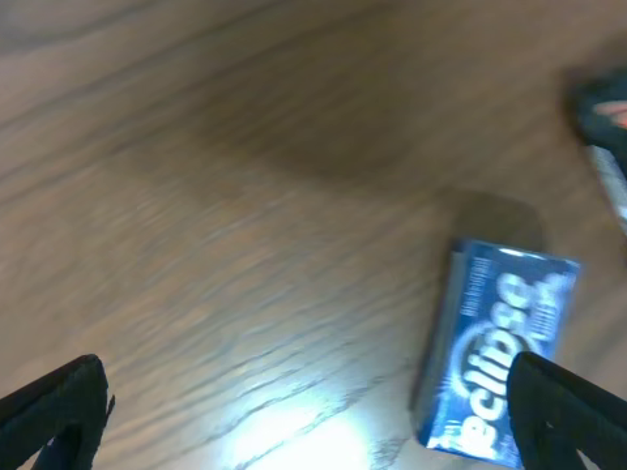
Input: Determine the distance from the surface at (167, 119) to the surface at (537, 125).
Output: My estimate is 14.5cm.
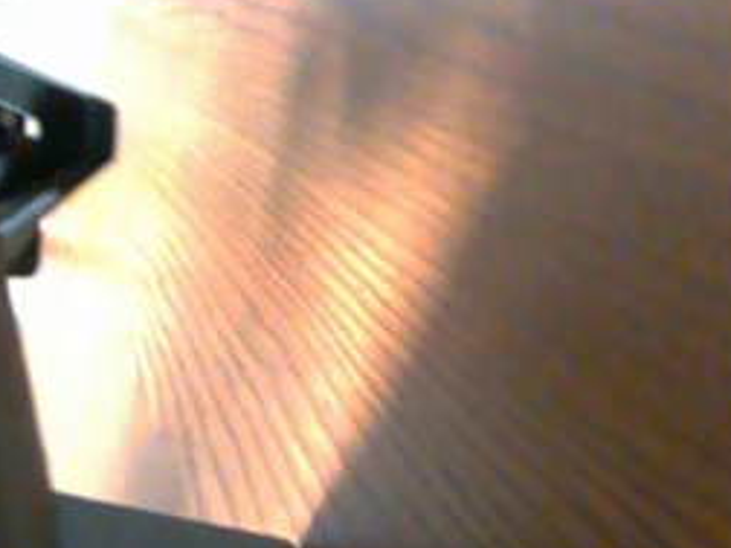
Input: Determine the distance from the surface at (169, 285) to the surface at (511, 392).
Output: My estimate is 29.9cm.
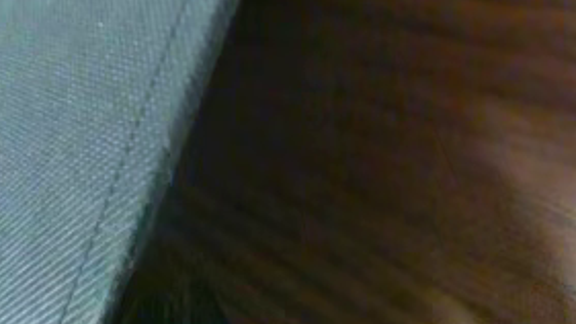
Input: Determine the distance from the surface at (413, 183) to the surface at (472, 222).
Output: My estimate is 1.1cm.
